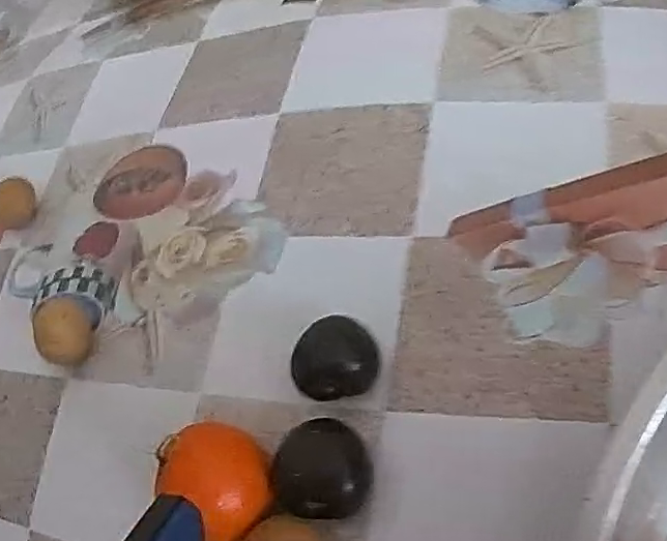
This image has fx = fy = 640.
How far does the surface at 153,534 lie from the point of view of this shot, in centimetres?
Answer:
9.5 cm.
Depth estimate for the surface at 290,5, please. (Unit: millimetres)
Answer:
306 mm.
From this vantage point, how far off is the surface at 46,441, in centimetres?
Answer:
22.4 cm.
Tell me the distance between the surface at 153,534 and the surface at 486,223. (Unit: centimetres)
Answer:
14.8 cm.
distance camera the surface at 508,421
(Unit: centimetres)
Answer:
17.1 cm.
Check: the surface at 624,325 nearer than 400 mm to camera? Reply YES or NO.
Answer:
YES.
